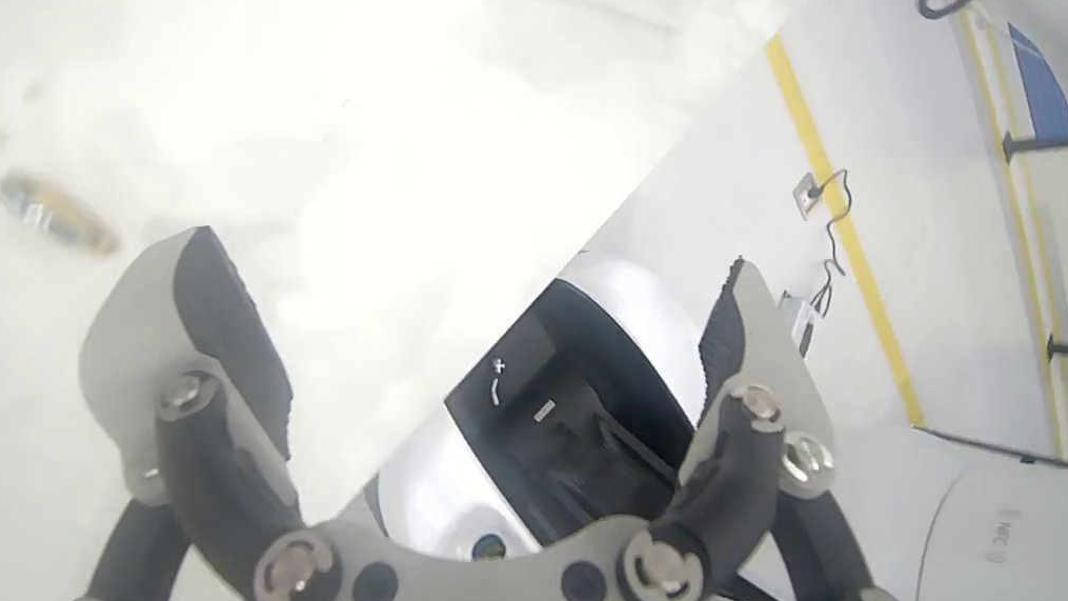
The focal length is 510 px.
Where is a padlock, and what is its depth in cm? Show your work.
Location: (55, 211)
Edges: (2, 178), (114, 252)
Apparent span = sqrt((114 - 2)^2 + (252 - 178)^2) = 134 px
Actual span: about 5.4 cm
Distance = focal length * actual span / apparent span = 510 * 5.4 / 134 = 20.6 cm
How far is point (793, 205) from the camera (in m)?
1.571
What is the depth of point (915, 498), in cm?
34.0
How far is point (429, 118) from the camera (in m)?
0.306
